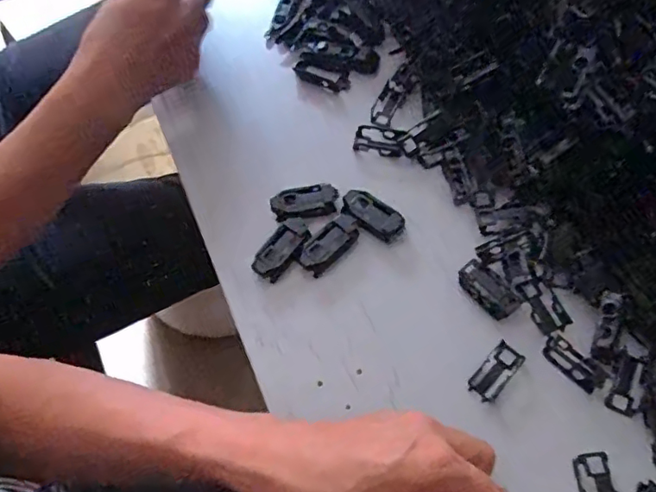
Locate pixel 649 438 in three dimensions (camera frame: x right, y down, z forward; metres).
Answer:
(0.195, 0.116, 0.334)

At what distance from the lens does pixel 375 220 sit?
15.75 inches

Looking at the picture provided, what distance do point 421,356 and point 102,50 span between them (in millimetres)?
315

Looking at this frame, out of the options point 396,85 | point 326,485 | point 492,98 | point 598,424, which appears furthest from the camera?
point 396,85

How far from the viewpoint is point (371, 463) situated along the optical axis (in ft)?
0.882

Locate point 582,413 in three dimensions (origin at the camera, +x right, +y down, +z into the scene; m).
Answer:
(0.159, 0.105, 0.345)

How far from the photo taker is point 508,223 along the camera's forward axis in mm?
393

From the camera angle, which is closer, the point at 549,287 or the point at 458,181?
the point at 549,287

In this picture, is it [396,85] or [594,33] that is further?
[396,85]

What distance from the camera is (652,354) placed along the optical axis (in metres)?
0.348

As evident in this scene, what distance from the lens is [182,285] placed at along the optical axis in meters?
0.598

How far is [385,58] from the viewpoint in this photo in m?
0.467

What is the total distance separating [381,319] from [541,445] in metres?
0.125

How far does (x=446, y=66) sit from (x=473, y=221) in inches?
5.15

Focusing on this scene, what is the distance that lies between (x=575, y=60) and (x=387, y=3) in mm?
178

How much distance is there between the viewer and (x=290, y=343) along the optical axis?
373mm

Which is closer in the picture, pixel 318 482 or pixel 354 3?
pixel 318 482

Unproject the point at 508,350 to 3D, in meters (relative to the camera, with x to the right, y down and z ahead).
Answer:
(0.118, 0.068, 0.358)

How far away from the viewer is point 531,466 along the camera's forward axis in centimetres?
33.5

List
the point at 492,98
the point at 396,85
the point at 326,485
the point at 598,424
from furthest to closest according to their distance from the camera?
the point at 396,85, the point at 492,98, the point at 598,424, the point at 326,485

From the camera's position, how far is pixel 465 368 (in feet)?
1.167

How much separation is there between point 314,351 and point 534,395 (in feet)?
0.472

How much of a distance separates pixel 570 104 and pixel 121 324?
0.484m
